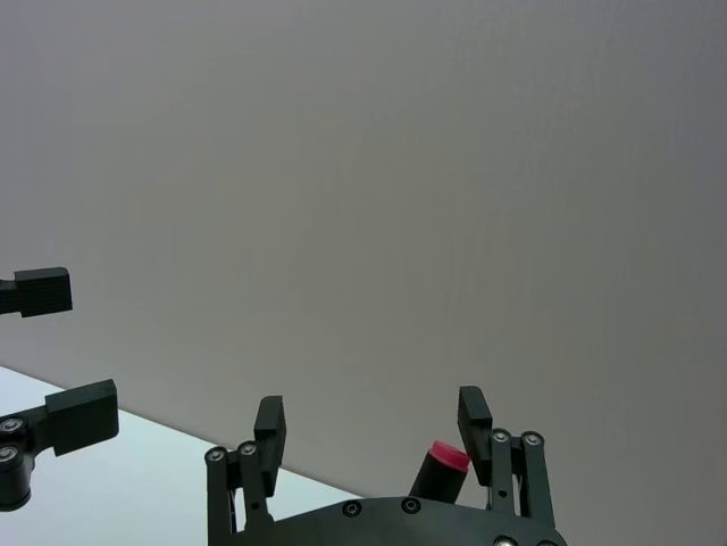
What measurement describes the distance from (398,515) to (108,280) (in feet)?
1.257

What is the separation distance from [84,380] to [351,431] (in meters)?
0.275

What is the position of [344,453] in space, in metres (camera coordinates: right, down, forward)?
(-0.012, 0.143, 0.355)

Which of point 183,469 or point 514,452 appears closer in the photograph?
point 514,452

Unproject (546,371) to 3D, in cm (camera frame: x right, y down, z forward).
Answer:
(12.3, 6.4, 29.3)

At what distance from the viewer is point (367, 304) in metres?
0.325

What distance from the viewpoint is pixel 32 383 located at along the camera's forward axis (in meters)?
0.433

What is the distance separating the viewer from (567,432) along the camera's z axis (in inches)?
11.67

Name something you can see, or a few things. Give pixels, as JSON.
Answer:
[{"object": "red-tipped stick", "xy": [445, 458]}]

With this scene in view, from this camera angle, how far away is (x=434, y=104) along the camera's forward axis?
0.285 meters

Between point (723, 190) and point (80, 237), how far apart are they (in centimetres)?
48.0

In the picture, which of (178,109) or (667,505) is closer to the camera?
(667,505)

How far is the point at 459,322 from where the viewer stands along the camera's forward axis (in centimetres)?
30.6

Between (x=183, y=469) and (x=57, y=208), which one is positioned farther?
(x=57, y=208)

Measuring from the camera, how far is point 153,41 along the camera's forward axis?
340mm

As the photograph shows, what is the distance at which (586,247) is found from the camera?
272 mm

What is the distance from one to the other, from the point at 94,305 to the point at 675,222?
458 mm

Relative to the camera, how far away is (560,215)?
27.3 cm
